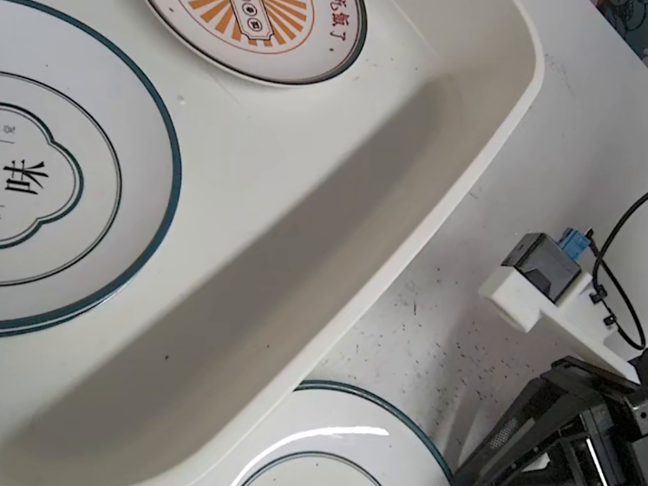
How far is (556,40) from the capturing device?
2.068 ft

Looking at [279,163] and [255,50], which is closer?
[279,163]

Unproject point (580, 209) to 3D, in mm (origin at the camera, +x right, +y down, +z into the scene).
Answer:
(232, -28, 525)

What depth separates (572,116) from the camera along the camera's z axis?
0.58 m

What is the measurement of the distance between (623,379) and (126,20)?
363 millimetres

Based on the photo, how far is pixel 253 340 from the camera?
334 millimetres

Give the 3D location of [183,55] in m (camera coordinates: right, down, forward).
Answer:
(-0.094, -0.116, 0.403)

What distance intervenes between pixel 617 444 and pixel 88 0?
39.8cm

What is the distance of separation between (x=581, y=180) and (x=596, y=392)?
290 mm

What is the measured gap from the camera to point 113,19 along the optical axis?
15.36 inches

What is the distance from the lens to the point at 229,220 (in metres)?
0.36

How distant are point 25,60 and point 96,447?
0.656 ft

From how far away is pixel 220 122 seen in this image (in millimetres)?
394

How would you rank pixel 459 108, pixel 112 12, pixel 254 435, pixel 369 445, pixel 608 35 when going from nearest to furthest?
1. pixel 254 435
2. pixel 369 445
3. pixel 112 12
4. pixel 459 108
5. pixel 608 35

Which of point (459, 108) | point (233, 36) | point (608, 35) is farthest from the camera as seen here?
point (608, 35)

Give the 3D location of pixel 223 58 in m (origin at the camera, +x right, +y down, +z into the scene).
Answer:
(-0.068, -0.117, 0.411)

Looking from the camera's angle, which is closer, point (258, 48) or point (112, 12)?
point (112, 12)

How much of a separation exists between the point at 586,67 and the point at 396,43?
268 millimetres

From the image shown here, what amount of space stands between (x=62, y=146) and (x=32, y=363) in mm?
109

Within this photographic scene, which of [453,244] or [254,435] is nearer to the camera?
[254,435]

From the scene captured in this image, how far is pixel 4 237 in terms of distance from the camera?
0.29 meters

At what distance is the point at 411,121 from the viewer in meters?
0.47

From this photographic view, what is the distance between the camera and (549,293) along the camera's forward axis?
1.017 ft
